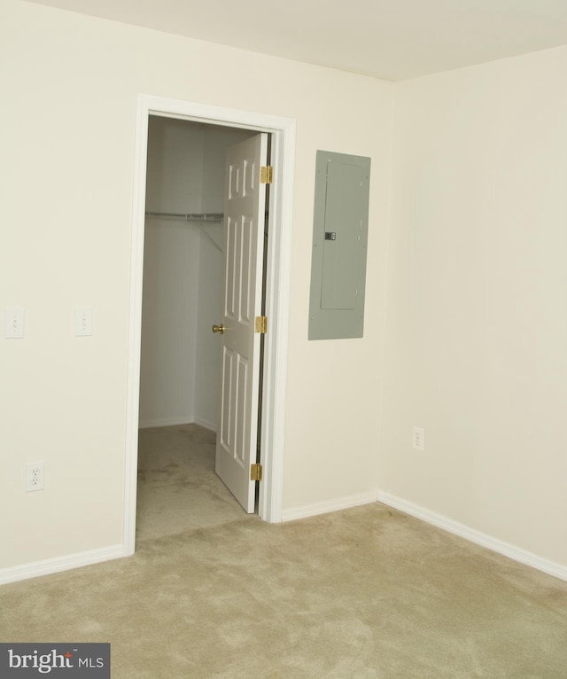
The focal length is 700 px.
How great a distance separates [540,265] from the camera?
3.26 metres

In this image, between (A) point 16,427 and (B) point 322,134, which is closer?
(A) point 16,427

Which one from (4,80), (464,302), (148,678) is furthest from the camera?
(464,302)

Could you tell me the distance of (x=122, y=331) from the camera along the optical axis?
3191mm

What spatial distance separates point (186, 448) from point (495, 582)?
8.33ft

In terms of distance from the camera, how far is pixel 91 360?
123 inches

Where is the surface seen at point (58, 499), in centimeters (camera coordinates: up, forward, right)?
(-71, 309, -100)

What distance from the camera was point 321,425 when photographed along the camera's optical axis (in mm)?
3893

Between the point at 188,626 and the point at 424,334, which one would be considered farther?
the point at 424,334

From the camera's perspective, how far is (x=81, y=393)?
311cm

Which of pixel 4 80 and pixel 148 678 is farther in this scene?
pixel 4 80

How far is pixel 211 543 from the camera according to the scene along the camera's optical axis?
3455 millimetres

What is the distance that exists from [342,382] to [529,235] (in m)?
1.28

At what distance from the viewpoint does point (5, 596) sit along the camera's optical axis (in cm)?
285

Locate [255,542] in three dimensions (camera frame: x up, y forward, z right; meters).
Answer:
(-1.01, 3.49, -0.14)

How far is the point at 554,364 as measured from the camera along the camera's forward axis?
10.6 ft

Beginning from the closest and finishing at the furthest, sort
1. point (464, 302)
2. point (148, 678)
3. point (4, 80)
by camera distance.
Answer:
point (148, 678)
point (4, 80)
point (464, 302)

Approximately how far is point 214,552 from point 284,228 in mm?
1651

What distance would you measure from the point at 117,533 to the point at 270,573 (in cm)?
74

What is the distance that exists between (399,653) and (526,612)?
0.67 meters

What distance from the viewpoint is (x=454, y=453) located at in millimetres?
3705

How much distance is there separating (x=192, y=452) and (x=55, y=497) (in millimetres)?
1901

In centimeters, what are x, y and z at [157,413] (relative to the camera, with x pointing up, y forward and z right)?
(-60, 567, -102)
